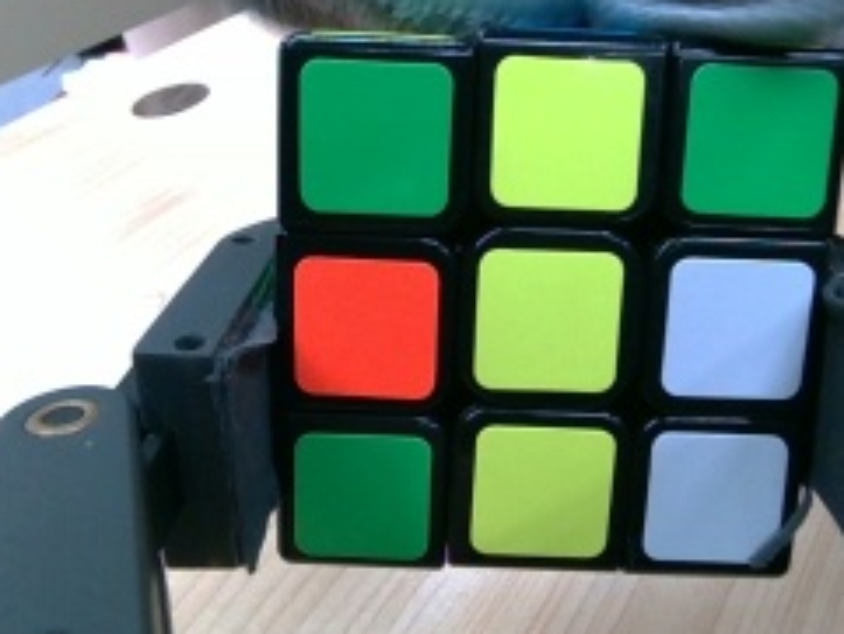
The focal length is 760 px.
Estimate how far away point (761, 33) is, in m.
0.086
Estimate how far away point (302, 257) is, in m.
0.084
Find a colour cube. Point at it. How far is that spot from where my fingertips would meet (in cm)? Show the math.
Where the fingertips would meet: at (512, 309), depth ~ 11.4 cm
Colour cube: at (555, 302), depth ~ 8.4 cm
Forward = object depth - fingertip depth = 8.4 - 11.4 = -3.0 cm
Right of the fingertips ~ 0.2 cm
Down from the fingertips ~ -0.3 cm
Straight-line distance = sqrt(forward**2 + right**2 + down**2) = sqrt((-3.0)**2 + 0.2**2 + (-0.3)**2) = 3.0 cm
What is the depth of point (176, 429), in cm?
7.3
